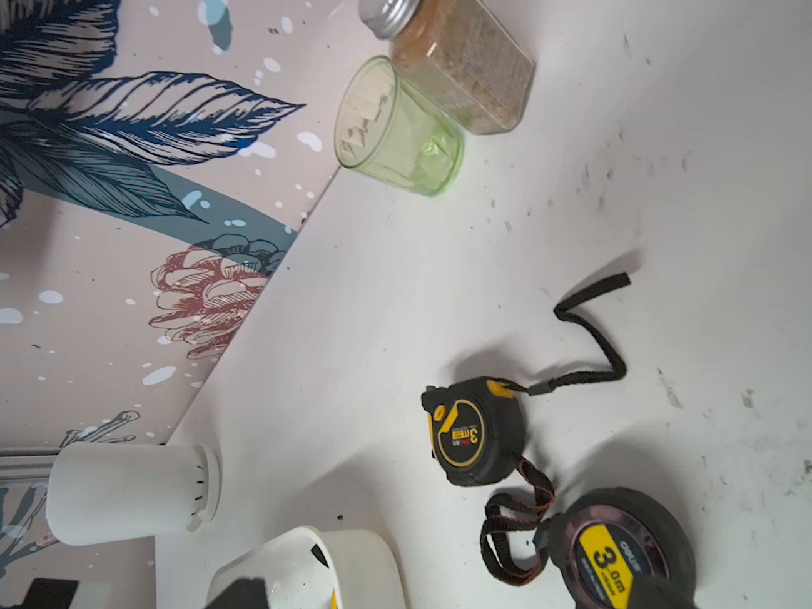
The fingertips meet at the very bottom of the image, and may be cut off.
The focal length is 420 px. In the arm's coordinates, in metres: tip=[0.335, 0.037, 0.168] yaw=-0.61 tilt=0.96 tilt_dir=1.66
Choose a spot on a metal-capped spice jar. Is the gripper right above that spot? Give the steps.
Metal-capped spice jar: at (453, 52)
Going straight down, the gripper lands at: (641, 530)
Offset right in the image ≈ -0.068 m
Offset up in the image ≈ 0.244 m
Image right, in the arm's axes = (cos(yaw), sin(yaw)) = (cos(-0.61), sin(-0.61)) = (0.820, -0.573)
Image up, in the arm's axes = (-sin(yaw), cos(yaw)) = (0.573, 0.820)
Move = offset right × image right + offset up × image up = -0.068 × (0.820, -0.573) + 0.244 × (0.573, 0.820) = (0.084, 0.239) m
Goal = tip + move = (0.335, 0.037) + (0.084, 0.239) = (0.419, 0.276) m
Length of the move = √(0.084² + 0.239²) = 0.253 m
Lined up (within 0.02 m)? 0.253 ≥ 0.02, so no
